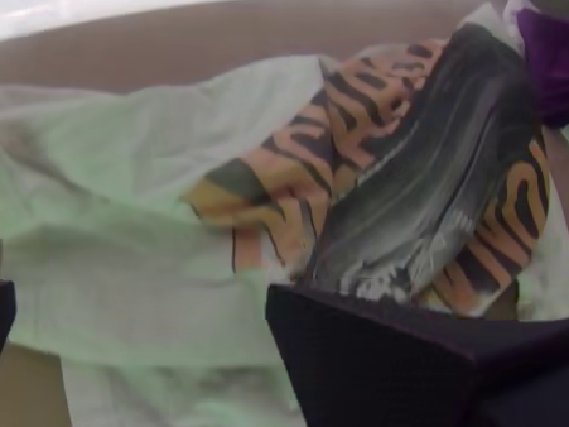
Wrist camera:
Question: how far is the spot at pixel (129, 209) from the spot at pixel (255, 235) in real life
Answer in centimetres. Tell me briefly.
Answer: That's roughly 8.7 cm.

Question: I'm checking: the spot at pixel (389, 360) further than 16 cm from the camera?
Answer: nope

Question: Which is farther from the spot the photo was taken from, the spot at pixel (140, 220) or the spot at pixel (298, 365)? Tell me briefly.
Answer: The spot at pixel (140, 220) lies farther out.

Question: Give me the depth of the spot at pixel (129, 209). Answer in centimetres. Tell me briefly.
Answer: Close to 28.0 cm.

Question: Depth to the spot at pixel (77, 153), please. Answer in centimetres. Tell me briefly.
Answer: It's 25.4 cm away.

